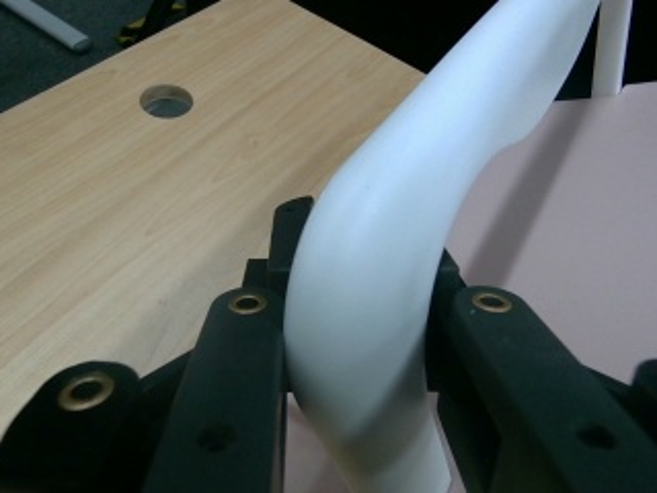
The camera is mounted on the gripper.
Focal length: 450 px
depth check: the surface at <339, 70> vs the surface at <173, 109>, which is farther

surface at <339, 70>

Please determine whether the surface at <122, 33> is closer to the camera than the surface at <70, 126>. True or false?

False.

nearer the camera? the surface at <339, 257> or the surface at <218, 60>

surface at <339, 257>

